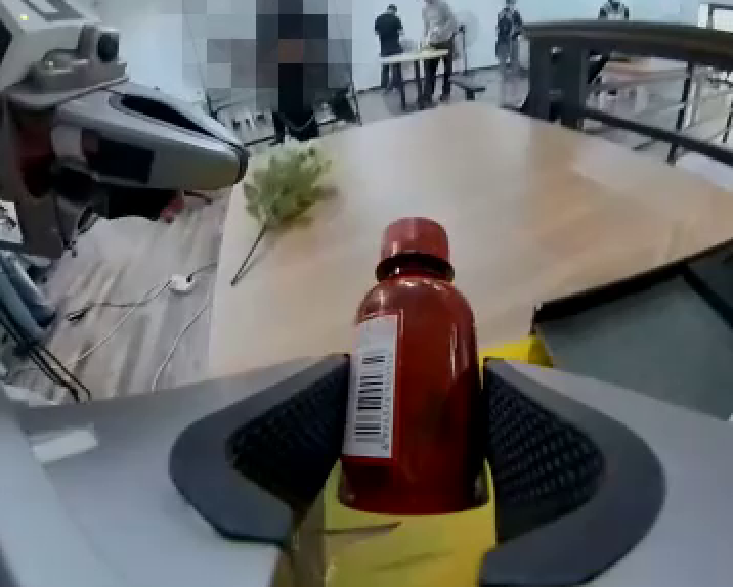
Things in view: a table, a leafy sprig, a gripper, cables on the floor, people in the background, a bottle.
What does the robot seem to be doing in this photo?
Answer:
Gripping a red bottle
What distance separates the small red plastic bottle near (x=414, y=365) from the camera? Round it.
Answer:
About 0.09 metres from the camera.
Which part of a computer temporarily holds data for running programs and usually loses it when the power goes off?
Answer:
RAM (main memory)
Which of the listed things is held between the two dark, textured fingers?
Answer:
Bottle
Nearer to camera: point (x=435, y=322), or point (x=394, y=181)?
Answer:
Going with point (x=435, y=322).
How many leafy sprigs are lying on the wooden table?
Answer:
There is one leafy sprig on the table.
